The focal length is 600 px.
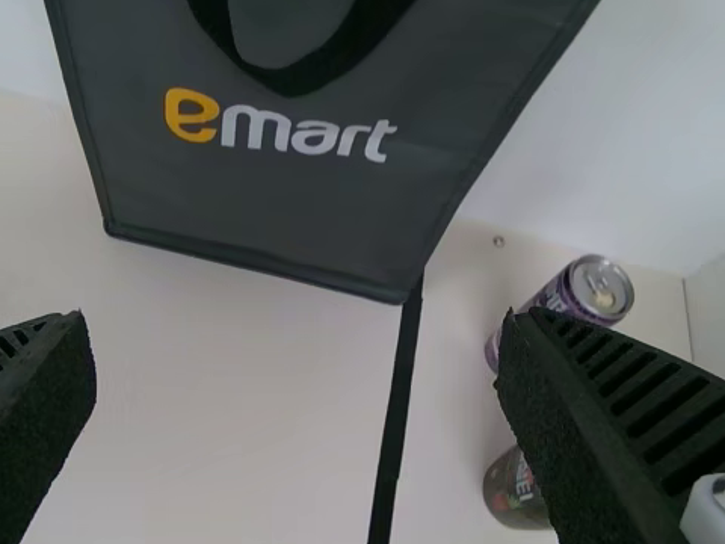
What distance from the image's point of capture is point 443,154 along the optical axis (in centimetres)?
41.3

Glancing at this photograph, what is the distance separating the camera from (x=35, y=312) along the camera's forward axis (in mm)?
493

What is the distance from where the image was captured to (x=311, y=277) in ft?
1.840

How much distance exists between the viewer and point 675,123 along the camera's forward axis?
20.30 inches

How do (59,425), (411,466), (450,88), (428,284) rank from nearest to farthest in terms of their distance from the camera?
(59,425)
(450,88)
(411,466)
(428,284)

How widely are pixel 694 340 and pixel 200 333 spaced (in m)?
0.518

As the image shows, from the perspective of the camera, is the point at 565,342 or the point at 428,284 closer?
the point at 565,342

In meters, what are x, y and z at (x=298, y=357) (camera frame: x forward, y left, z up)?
(0.531, 0.058, -0.077)

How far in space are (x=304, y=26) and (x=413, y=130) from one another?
0.110m

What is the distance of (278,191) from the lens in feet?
1.474

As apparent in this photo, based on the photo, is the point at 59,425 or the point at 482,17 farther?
the point at 482,17

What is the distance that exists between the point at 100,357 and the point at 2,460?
446mm

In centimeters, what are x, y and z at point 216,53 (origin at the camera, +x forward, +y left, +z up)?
(33.2, 8.2, 12.2)

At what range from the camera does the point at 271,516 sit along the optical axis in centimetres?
46.0

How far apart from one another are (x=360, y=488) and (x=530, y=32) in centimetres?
36.1

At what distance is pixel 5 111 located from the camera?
0.582 meters

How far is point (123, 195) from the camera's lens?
0.485 meters

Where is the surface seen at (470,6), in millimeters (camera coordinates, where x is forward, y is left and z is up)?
(307, -55, 135)

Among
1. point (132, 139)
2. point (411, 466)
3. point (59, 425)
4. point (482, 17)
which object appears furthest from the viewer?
point (411, 466)

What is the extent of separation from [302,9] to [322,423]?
33.4 cm

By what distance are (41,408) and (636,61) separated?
49.8cm

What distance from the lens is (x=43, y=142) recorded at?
22.65 inches

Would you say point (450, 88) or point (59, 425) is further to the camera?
point (450, 88)
